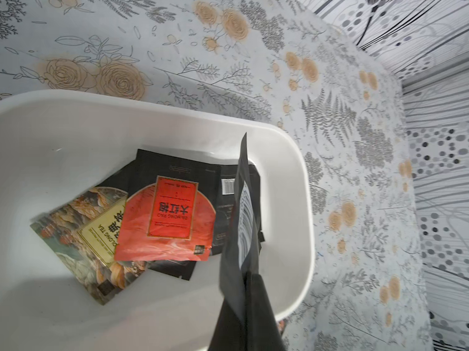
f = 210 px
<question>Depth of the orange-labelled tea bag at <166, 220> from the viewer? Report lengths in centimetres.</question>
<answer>18.5 cm</answer>
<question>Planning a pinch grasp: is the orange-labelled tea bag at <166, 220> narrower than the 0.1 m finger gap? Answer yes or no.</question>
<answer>yes</answer>
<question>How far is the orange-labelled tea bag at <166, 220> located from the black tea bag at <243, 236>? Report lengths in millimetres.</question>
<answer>113 mm</answer>
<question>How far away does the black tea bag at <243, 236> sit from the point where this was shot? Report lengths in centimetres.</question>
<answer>9.6 cm</answer>
